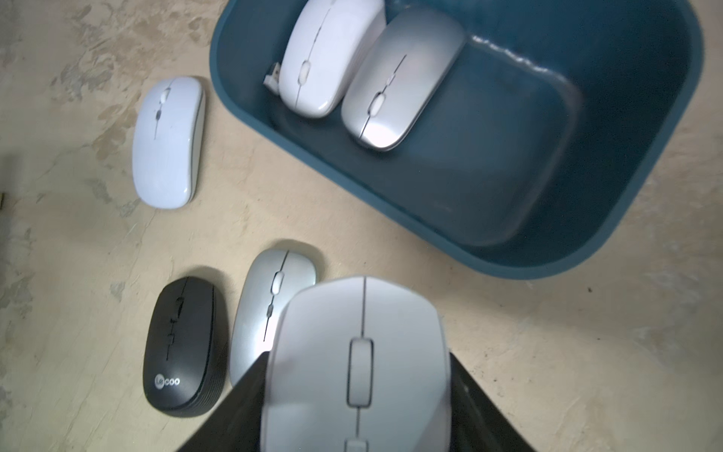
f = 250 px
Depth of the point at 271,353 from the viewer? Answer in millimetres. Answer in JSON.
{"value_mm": 79}

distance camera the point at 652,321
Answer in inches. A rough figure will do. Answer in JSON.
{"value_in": 6}

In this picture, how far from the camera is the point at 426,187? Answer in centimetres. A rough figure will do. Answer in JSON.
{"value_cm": 20}

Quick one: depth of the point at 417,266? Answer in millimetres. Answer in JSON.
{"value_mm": 192}

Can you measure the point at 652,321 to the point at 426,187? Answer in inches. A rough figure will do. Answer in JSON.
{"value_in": 7}

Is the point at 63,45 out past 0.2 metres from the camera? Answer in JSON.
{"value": true}

